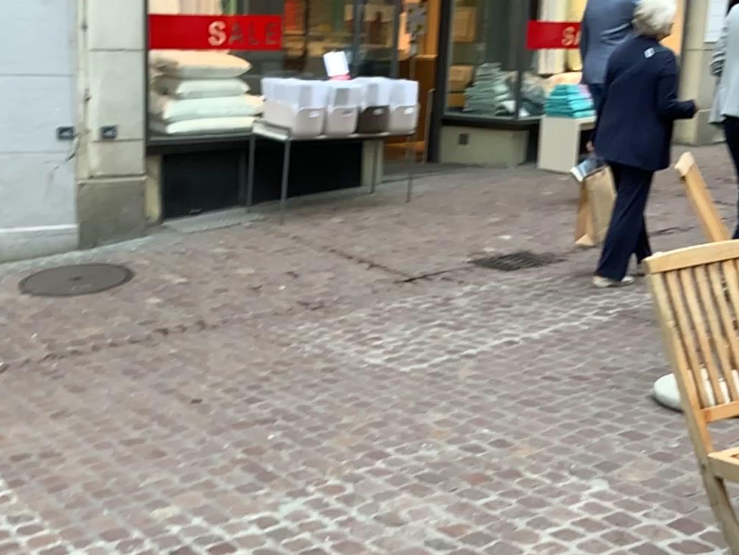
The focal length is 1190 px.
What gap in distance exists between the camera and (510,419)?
15.1 ft

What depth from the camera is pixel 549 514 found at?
12.1 ft

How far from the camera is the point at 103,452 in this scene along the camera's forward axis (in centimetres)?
443

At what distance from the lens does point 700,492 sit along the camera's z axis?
3847 mm
